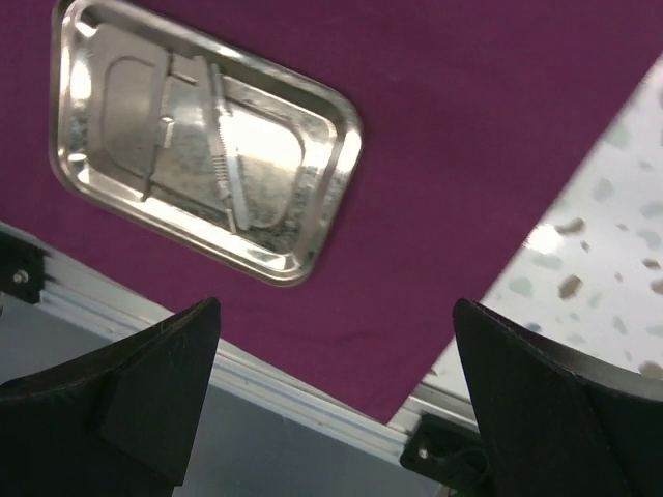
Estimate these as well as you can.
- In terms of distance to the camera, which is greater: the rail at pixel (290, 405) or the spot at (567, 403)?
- The rail at pixel (290, 405).
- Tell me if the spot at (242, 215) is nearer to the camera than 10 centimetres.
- No.
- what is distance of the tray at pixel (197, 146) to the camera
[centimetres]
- 31.9 centimetres.
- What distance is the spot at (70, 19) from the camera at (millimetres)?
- 299 millimetres.
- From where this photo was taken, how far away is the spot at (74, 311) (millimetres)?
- 432 millimetres.
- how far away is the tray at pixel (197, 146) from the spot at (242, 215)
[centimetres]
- 6.4 centimetres.
